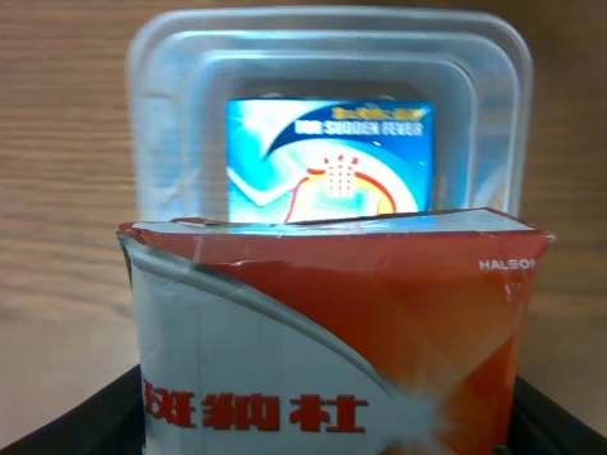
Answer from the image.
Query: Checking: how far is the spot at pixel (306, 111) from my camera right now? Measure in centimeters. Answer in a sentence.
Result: The estimated depth of the spot at pixel (306, 111) from the camera is 20.5 cm.
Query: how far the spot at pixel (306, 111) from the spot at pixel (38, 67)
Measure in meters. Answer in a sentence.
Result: The distance from the spot at pixel (306, 111) to the spot at pixel (38, 67) is 0.160 m.
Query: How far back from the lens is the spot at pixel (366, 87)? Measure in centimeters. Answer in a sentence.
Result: The z-distance from the camera to the spot at pixel (366, 87) is 22.8 cm.
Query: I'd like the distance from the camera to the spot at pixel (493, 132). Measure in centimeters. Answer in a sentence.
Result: In camera coordinates, the spot at pixel (493, 132) has a depth of 22.9 cm.
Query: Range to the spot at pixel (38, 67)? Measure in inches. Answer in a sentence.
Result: Measured from the camera, the spot at pixel (38, 67) is 9.4 in away.
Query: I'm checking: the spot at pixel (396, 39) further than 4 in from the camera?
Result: Yes.
